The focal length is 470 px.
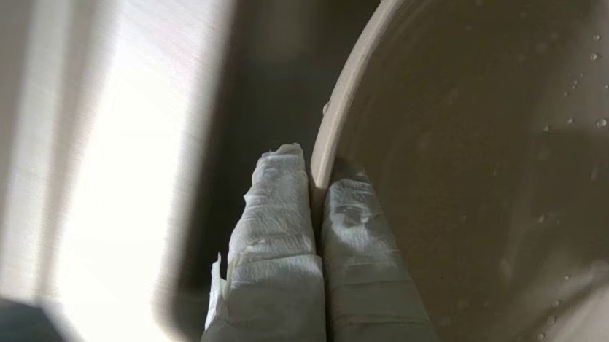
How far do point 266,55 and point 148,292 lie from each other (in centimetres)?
19.7

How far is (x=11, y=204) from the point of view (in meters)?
0.414

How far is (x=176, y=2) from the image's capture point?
1.029 feet

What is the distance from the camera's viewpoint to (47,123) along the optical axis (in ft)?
1.326

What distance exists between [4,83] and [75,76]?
0.185 ft

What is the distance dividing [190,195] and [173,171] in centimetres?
2.1

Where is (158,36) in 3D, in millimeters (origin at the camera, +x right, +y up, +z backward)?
(-103, 94, -329)

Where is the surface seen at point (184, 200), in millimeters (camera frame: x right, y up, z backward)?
(-86, -21, -329)

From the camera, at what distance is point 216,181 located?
0.346m

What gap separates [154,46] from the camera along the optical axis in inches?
13.10

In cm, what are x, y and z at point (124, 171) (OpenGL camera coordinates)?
(-14.5, 0.0, -36.7)

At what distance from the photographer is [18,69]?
1.251 ft

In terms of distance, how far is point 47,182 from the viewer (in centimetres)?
41.8

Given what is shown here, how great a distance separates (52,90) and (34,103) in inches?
0.83

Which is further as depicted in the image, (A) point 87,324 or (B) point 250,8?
(A) point 87,324

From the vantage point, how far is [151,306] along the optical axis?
346mm

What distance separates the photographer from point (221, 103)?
32.5 centimetres

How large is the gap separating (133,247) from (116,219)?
0.033 m

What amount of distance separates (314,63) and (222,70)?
9.1cm
